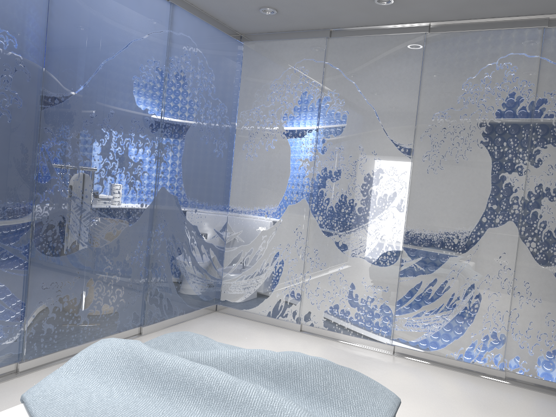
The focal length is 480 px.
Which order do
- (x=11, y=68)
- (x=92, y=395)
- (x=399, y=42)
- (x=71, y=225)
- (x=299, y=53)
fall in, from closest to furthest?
(x=92, y=395)
(x=11, y=68)
(x=71, y=225)
(x=399, y=42)
(x=299, y=53)

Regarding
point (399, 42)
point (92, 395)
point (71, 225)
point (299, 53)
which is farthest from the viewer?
point (299, 53)

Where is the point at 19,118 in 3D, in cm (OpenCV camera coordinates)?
(-152, -53, 284)

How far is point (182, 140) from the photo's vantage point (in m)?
4.10

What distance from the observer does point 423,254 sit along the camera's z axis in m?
3.96

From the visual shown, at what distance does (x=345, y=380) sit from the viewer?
1.99m

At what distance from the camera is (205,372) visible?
1878mm

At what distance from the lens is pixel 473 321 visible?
378 centimetres

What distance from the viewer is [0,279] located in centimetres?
284

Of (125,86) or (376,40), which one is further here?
(376,40)

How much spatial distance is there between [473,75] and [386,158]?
918 mm

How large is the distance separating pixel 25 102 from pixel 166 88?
1.21 metres

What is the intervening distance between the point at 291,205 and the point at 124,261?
1.57 metres

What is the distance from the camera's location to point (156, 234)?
12.9 feet

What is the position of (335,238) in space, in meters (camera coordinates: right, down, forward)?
(0.51, 0.26, 4.29)

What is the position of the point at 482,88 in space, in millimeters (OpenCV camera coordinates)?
(1599, -938, 3755)

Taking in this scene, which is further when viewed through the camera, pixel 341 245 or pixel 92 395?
pixel 341 245

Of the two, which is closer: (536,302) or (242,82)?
(536,302)

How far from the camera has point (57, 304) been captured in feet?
10.4

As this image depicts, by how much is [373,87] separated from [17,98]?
2.71 metres

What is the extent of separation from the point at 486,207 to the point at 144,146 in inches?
106

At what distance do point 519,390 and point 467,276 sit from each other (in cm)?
88

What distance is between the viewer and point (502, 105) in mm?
3690
